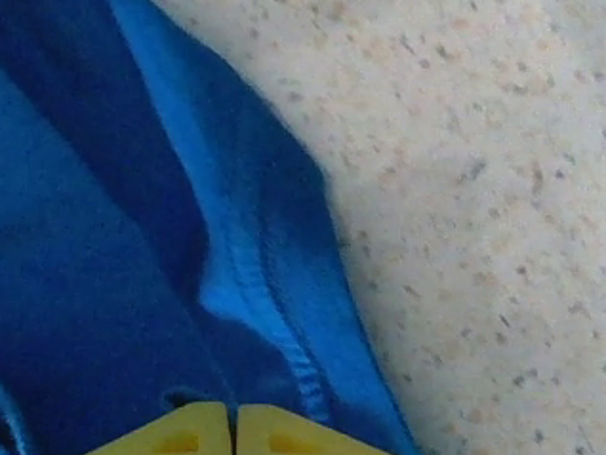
Input: Depth of the surface at column 84, row 290 from the viewer, in mm?
Output: 164 mm
Input: Range to the surface at column 404, row 189, in mm?
Output: 173 mm
Input: i need the depth for the surface at column 326, row 320
Answer in mm.
Output: 164 mm
Input: Estimate the camera's range to the surface at column 69, row 252. Answer in mm.
Output: 164 mm
Input: Range to the surface at column 492, row 324, in mm?
Output: 171 mm
